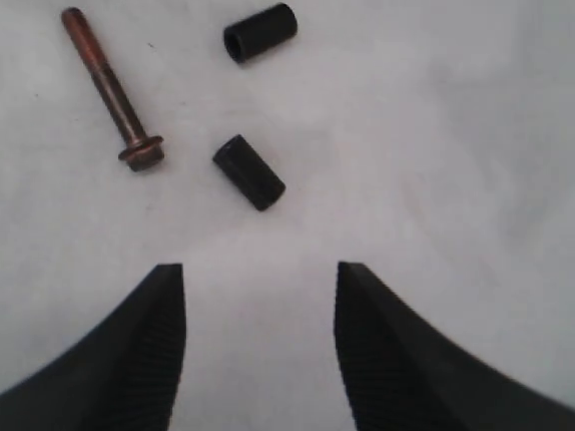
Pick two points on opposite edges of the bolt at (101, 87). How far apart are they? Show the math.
True size ≈ 6.4 cm
Endpoints: (72, 40), (151, 166)
Size in pixels = √((151 - 72)² + (166 - 40)²) = 149 px
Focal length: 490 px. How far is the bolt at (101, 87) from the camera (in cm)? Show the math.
Distance from the camera = focal length · true size / size in pixels = 490 · 6.4 / 149 = 21.0 cm
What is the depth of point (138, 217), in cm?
22.5
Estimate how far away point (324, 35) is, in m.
0.277
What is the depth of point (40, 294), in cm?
20.5
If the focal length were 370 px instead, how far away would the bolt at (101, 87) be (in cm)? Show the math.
Distance from the camera = focal length · true size / size in pixels = 370 · 6.4 / 149 = 15.9 cm
